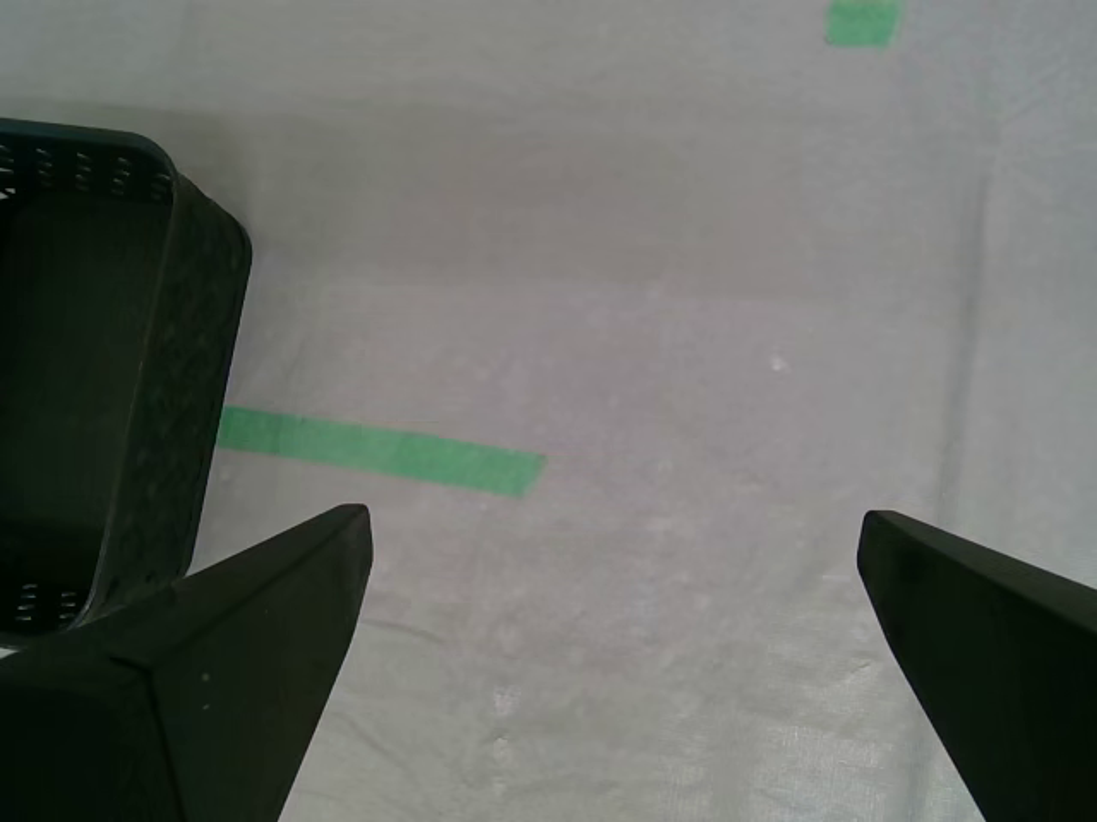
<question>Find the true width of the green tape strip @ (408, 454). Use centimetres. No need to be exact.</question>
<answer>2</answer>
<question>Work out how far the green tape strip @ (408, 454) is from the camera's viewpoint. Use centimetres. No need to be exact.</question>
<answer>28</answer>
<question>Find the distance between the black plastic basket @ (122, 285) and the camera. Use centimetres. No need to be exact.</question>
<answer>31</answer>
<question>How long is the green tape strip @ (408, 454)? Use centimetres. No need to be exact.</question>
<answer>15</answer>
